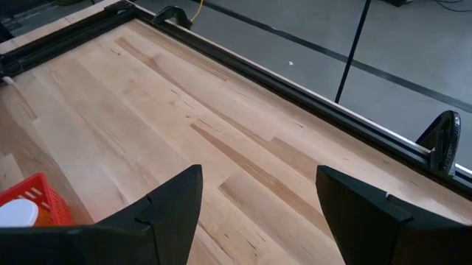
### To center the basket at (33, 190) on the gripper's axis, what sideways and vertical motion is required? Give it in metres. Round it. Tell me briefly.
Move 0.25 m left and 0.10 m down.

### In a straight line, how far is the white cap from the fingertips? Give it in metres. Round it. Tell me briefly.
It's 0.28 m.

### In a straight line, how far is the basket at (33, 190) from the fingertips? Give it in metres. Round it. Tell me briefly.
It's 0.31 m.

